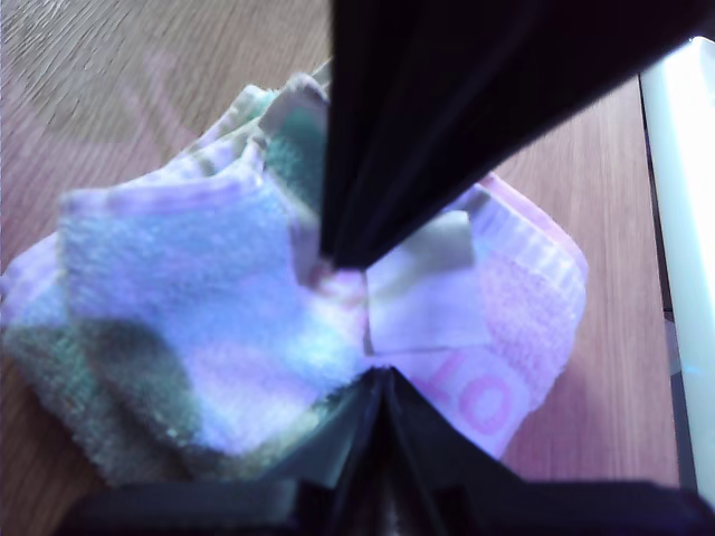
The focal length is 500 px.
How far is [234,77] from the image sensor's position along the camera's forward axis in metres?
0.178

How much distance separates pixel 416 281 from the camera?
0.138 m

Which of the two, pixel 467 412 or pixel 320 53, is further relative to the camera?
pixel 320 53

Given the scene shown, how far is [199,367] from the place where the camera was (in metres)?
0.115

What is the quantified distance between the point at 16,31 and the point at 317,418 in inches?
5.97

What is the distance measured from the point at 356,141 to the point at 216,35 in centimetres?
11.0

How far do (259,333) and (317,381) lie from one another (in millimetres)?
18

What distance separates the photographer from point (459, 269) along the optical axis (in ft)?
0.457

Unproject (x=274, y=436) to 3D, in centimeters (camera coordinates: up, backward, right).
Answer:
(-3.6, -11.4, -2.0)

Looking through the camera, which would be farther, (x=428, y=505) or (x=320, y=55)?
(x=320, y=55)

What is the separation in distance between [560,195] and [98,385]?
0.177 meters

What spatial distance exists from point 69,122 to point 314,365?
0.341 ft

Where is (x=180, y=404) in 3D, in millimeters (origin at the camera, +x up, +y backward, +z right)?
(-29, -111, -40)

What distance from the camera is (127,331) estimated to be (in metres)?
0.112

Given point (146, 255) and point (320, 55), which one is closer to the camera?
point (146, 255)

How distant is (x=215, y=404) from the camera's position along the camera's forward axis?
112mm

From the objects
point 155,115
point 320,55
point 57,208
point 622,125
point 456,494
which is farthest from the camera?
point 622,125

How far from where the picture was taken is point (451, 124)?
97 millimetres

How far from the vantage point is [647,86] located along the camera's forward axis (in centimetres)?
26.9

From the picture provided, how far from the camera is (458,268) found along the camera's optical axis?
0.139m

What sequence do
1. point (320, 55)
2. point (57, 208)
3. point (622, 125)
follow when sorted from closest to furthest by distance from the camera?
point (57, 208)
point (320, 55)
point (622, 125)

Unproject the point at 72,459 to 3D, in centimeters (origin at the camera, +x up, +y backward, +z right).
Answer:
(-4.1, -11.3, -6.5)

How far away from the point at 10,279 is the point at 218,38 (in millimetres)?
112
